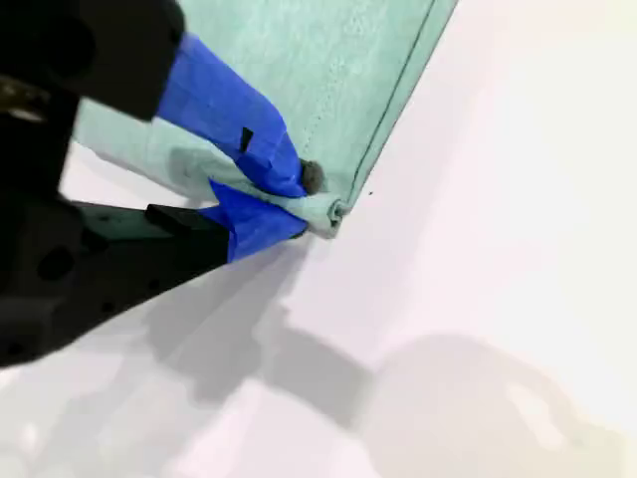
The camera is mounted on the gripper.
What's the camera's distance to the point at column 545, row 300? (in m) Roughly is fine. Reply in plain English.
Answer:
The point at column 545, row 300 sits about 0.09 m away.
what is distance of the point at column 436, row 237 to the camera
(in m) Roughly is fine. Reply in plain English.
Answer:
It's about 0.10 m away.
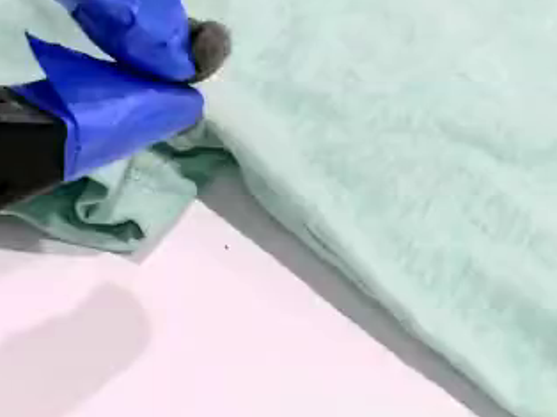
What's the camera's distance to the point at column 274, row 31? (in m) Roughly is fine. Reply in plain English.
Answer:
The point at column 274, row 31 sits about 0.19 m away.
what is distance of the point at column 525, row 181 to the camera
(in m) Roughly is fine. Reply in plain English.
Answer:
It's about 0.17 m away.
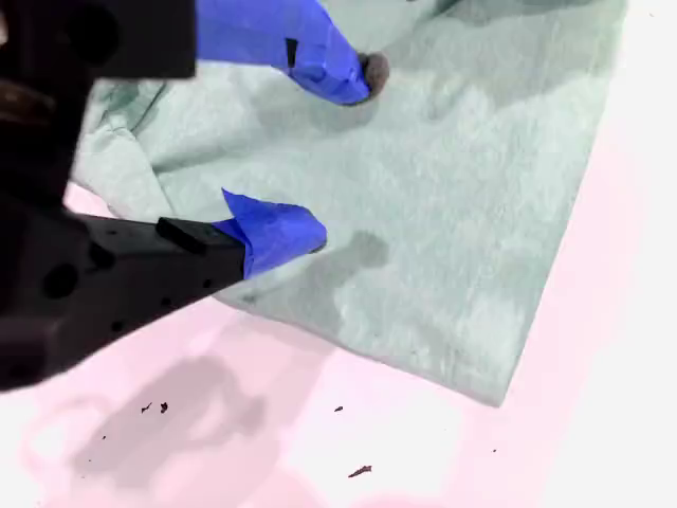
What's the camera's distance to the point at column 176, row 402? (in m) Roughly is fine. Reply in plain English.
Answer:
The point at column 176, row 402 sits about 0.15 m away.
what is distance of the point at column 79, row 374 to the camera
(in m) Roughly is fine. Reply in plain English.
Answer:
It's about 0.17 m away.
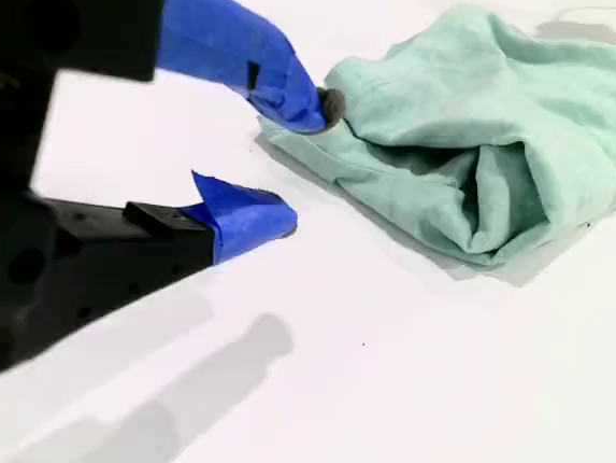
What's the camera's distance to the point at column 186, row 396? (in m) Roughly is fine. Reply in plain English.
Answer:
The point at column 186, row 396 sits about 0.14 m away.
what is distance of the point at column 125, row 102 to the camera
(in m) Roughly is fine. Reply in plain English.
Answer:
It's about 0.28 m away.
